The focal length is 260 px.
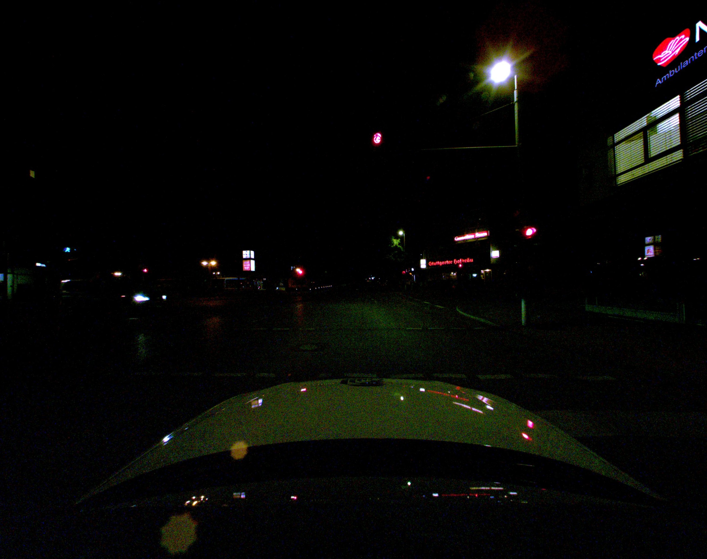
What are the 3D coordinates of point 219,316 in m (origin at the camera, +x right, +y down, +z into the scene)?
(-6.52, 1.80, 12.46)

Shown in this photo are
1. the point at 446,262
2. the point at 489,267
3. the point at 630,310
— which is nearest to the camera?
the point at 630,310

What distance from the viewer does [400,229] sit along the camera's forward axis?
4305 centimetres

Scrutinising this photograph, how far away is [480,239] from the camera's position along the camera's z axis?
3391cm

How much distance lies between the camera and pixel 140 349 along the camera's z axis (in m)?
6.17

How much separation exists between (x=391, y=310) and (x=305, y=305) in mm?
6136

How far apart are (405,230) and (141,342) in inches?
1416

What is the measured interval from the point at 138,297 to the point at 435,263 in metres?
34.3

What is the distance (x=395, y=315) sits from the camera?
11.2 meters

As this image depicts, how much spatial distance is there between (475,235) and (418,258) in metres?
16.1

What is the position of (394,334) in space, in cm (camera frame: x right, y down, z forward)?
(100, 155, 734)

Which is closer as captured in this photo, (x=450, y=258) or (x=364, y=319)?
(x=364, y=319)

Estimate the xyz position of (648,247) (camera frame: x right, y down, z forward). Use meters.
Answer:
(14.67, -1.53, 13.40)

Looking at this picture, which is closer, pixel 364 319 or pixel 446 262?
pixel 364 319

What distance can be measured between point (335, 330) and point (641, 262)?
16.3 meters

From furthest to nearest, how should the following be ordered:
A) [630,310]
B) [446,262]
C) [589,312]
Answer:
[446,262]
[589,312]
[630,310]

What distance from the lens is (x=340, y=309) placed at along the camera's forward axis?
552 inches

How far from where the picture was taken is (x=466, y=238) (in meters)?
35.2

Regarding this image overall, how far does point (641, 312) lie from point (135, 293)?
21232 mm

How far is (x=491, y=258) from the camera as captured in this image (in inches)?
1288

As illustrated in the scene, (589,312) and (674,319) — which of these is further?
(589,312)

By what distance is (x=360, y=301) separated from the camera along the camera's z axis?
63.8ft

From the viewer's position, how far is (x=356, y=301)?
65.4ft
